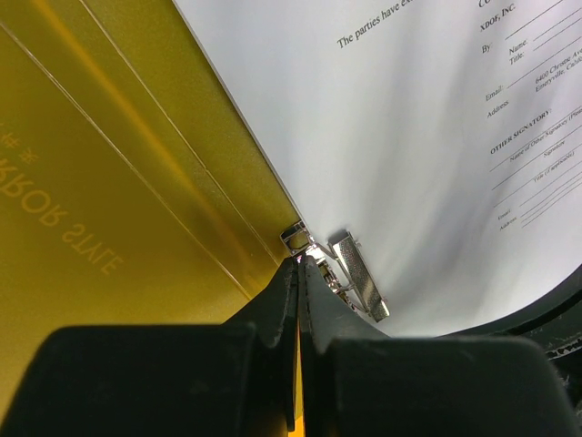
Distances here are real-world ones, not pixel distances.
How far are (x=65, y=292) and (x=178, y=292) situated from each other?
0.034 metres

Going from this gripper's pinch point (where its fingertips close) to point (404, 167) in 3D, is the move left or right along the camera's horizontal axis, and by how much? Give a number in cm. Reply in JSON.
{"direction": "right", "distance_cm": 4.5}

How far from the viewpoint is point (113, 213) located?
10.4 cm

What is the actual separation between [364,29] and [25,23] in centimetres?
9.2

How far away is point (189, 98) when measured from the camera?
101mm

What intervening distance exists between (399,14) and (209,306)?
0.123m

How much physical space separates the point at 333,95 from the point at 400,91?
29mm

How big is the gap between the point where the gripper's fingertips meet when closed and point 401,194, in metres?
0.055

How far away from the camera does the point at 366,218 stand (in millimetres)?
153

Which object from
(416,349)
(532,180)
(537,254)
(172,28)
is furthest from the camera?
(537,254)

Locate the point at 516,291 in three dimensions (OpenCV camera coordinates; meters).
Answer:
(0.158, 0.052, 0.252)

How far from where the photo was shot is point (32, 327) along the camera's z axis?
10.6 centimetres

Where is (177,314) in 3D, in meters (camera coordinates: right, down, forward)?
(-0.043, 0.035, 0.130)

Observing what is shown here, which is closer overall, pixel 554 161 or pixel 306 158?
pixel 306 158

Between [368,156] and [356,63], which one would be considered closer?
[356,63]

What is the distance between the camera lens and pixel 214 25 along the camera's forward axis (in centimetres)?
9.5

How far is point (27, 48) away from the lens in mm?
81

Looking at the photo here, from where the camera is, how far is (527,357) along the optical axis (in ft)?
0.104

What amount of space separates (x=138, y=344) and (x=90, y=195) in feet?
0.267

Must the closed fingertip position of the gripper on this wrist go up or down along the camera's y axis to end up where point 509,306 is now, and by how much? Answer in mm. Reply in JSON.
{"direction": "down", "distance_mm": 44}

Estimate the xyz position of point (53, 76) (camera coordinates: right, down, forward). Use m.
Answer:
(-0.059, -0.034, 0.085)

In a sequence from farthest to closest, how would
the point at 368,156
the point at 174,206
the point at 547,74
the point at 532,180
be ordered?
the point at 532,180 > the point at 547,74 > the point at 368,156 > the point at 174,206

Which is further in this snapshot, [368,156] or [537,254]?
[537,254]

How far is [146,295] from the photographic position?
12.0 cm

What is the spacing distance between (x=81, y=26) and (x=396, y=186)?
0.397 ft

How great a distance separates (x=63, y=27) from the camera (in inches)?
3.23

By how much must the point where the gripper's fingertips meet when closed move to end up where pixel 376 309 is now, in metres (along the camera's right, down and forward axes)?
(0.041, 0.028, 0.037)
